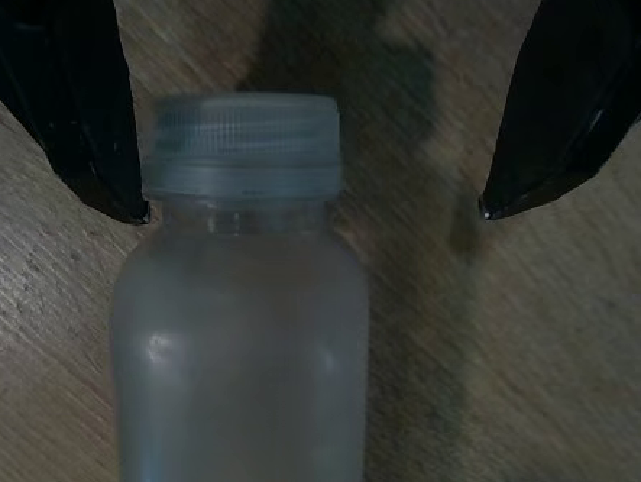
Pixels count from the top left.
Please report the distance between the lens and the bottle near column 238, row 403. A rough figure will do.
10 cm
